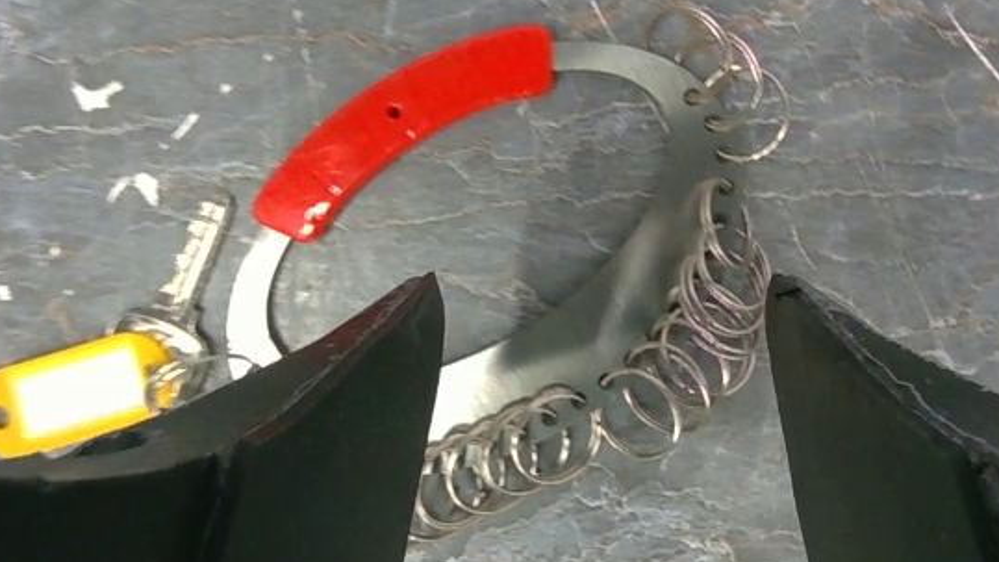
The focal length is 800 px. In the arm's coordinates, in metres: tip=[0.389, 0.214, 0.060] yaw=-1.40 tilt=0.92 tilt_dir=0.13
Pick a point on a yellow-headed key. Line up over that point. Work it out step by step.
Yellow-headed key: at (67, 395)
Going straight down, the gripper lands at: (595, 276)
Gap right in the picture ≈ -0.124 m
Gap up in the picture ≈ -0.027 m
Picture right, in the arm's axes = (cos(yaw), sin(yaw)) = (cos(-1.40), sin(-1.40)) = (0.170, -0.985)
Picture up, in the arm's axes = (-sin(yaw), cos(yaw)) = (0.985, 0.170)
Move = gap right × picture right + gap up × picture up = -0.124 × (0.170, -0.985) + (-0.027) × (0.985, 0.170) = (-0.048, 0.118) m
Target = tip + move = (0.389, 0.214) + (-0.048, 0.118) = (0.341, 0.332) m
Distance to move = √((-0.048)² + 0.118²) = 0.127 m
Lined up before moving (within 0.02 m)? 0.127 ≥ 0.02, so no
